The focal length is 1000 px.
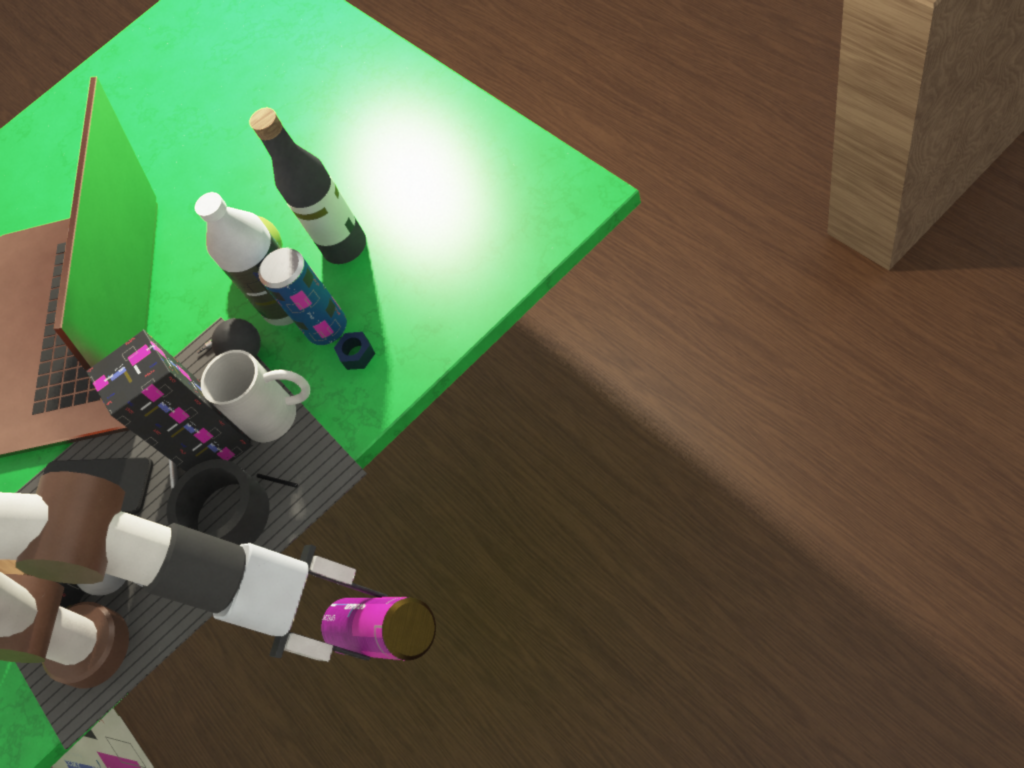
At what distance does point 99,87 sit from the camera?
3.856ft

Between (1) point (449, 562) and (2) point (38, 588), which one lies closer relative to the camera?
(2) point (38, 588)

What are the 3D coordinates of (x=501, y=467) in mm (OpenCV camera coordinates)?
(-21, 166, 1985)

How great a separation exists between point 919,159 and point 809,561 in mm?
727

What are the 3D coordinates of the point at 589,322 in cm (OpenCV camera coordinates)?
(16.3, -12.9, 209.4)

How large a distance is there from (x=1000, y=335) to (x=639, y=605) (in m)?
0.847

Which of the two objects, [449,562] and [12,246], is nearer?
[12,246]

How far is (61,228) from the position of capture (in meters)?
1.369

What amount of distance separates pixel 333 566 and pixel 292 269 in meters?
0.353

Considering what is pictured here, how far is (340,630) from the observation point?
916 mm

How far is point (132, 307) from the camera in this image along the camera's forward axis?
1217mm

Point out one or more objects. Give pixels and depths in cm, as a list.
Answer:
- bottle (310,191): 112.6 cm

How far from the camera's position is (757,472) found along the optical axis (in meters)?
1.858

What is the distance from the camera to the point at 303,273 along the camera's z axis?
1.085 meters

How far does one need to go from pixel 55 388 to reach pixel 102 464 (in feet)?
0.456

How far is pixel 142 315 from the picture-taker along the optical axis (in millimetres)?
1252

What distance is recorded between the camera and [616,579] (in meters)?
1.826

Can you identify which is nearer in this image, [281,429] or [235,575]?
[235,575]
